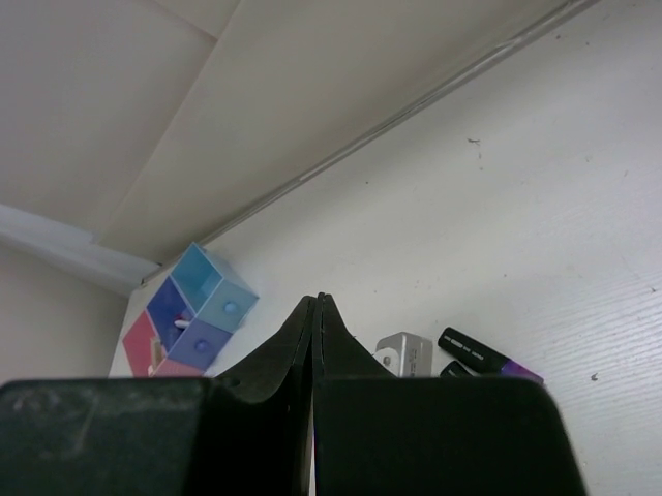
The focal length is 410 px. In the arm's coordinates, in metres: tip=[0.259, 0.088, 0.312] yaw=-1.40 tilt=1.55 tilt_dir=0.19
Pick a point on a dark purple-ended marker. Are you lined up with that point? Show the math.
Dark purple-ended marker: pixel (479, 357)
Where the gripper would land if lowered vertically: (546, 449)
Error right in the picture ≈ -0.031 m
Error up in the picture ≈ 0.084 m
Picture right, in the arm's axes = (cos(yaw), sin(yaw)) = (cos(-1.40), sin(-1.40)) = (0.170, -0.985)
Picture up, in the arm's axes = (-sin(yaw), cos(yaw)) = (0.985, 0.170)
Move = error right × picture right + error up × picture up = -0.031 × (0.170, -0.985) + 0.084 × (0.985, 0.170) = (0.077, 0.045) m
Goal = tip + move = (0.259, 0.088) + (0.077, 0.045) = (0.336, 0.133) m
Length of the move = √(0.077² + 0.045²) = 0.089 m
Lined up (within 0.02 m)? 0.089 ≥ 0.02, so no
